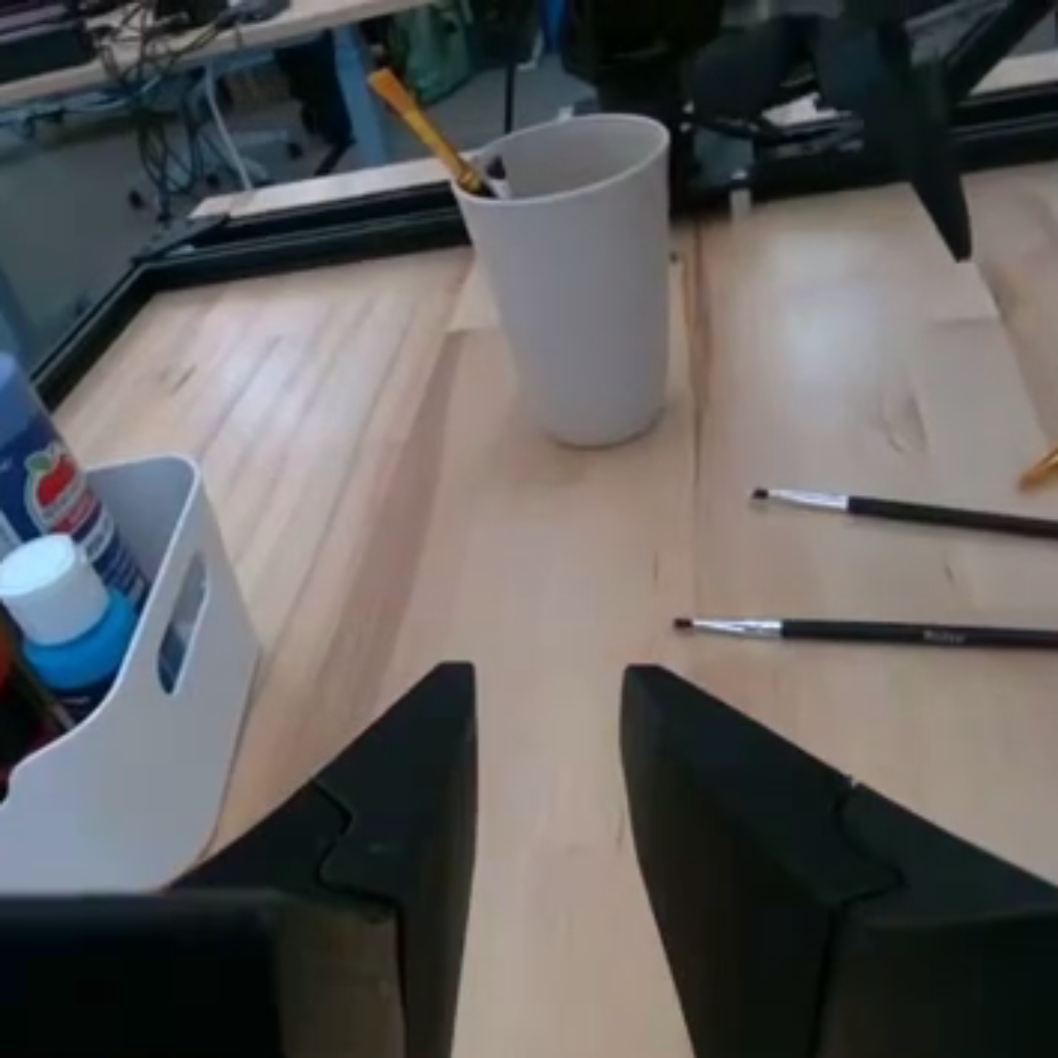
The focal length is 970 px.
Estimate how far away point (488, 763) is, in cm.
31.5
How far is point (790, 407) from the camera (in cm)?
42.3
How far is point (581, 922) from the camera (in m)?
0.267
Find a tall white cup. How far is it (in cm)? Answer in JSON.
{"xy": [572, 237], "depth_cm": 35.0}
